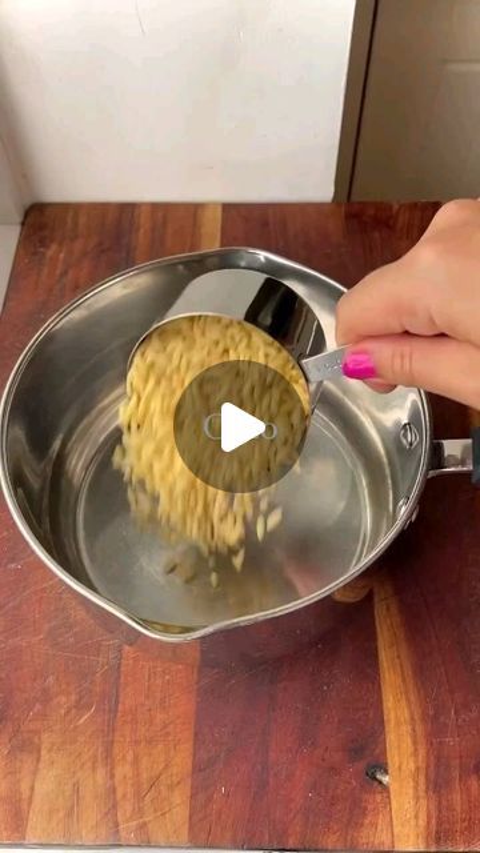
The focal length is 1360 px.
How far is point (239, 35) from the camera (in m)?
0.57
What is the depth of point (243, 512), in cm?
58.0
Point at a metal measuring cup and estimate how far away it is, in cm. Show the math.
Location: (262, 315)
Edges: (184, 288), (342, 352)
Size in the image = sqrt((342 - 184)^2 + (352 - 288)^2) = 170 px
Real size: about 7.2 cm
Distance = focal length * real size / size in the image = 1360 * 7.2 / 170 = 57.6 cm
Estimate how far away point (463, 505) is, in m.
0.56
